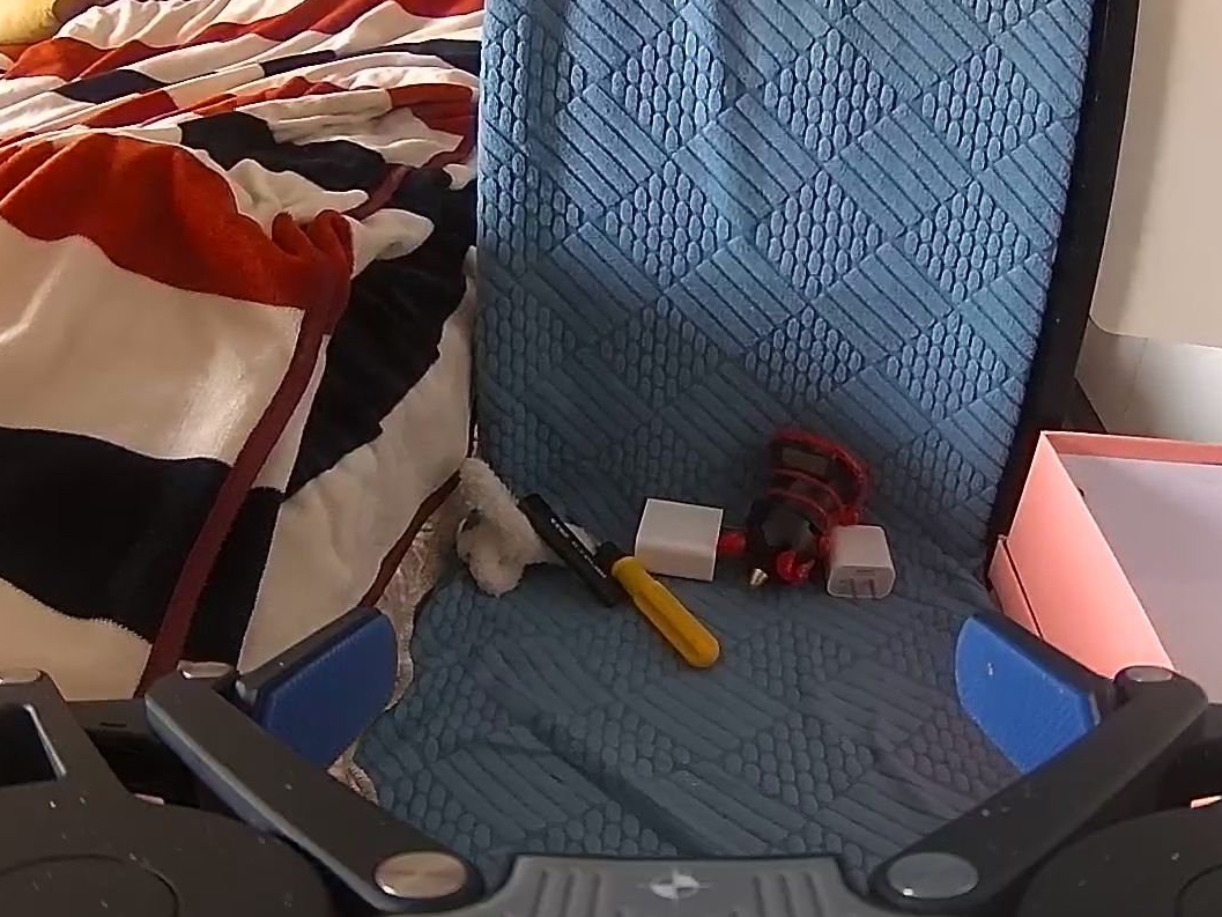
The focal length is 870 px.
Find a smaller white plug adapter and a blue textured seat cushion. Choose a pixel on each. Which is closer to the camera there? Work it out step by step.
Smaller white plug adapter: at (859, 579), depth ≈ 54.3 cm
Blue textured seat cushion: at (683, 733), depth ≈ 44.3 cm
Depths: 44.3 < 54.3
Closer to the camera: blue textured seat cushion
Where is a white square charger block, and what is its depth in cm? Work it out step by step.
Pixel: (678, 540)
Edges: (635, 534), (717, 546)
Size in pixels = sqrt((717 - 635)^2 + (546 - 534)^2) = 83 px
Real size ≈ 5.2 cm
Distance = focal length * real size / size in pixels = 870 * 5.2 / 83 = 54.5 cm
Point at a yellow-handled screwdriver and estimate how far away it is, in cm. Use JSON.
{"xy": [672, 612], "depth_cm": 50.2}
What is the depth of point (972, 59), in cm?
45.0
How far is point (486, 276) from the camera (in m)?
0.527
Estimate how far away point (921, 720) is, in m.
0.458
